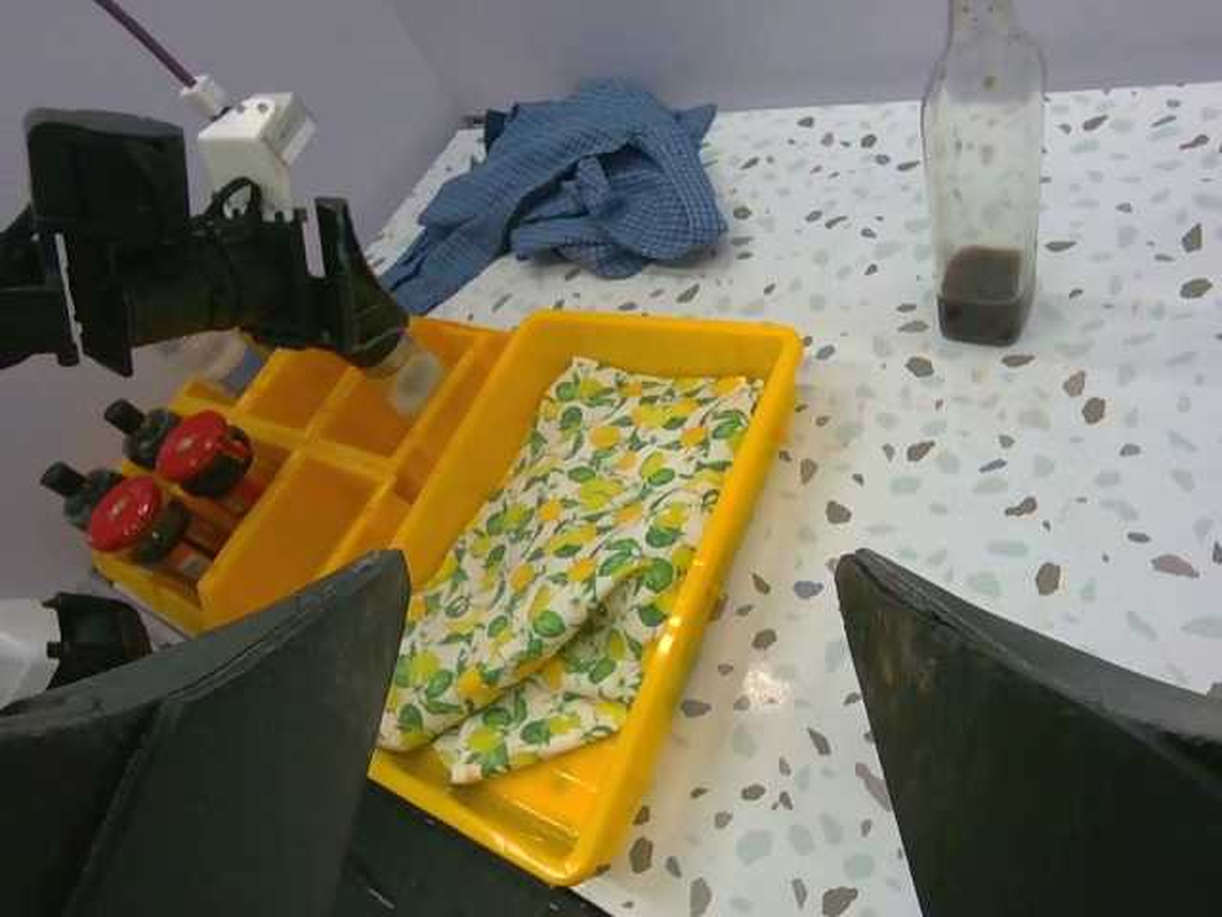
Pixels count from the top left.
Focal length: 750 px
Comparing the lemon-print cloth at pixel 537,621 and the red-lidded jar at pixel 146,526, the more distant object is the red-lidded jar.
